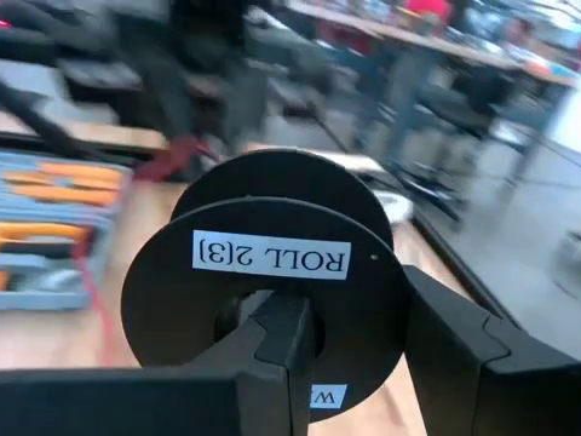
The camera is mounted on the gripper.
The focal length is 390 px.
The surface at <524, 187> sits 349.9 cm from the camera.
Relative to the camera, the labelled flange seen at <241, 302> sits at a depth of 9.4 cm.
Measured from the camera, the surface at <30, 245> is 39.9 cm away.
From the viewpoint of this photo, the surface at <448, 378> is 7.0 cm away.
Comparing the black spool seen at <270, 259> and the surface at <65, 251>, the more distant object is the surface at <65, 251>.
The camera is separated from the surface at <57, 319> by 36.3 cm.
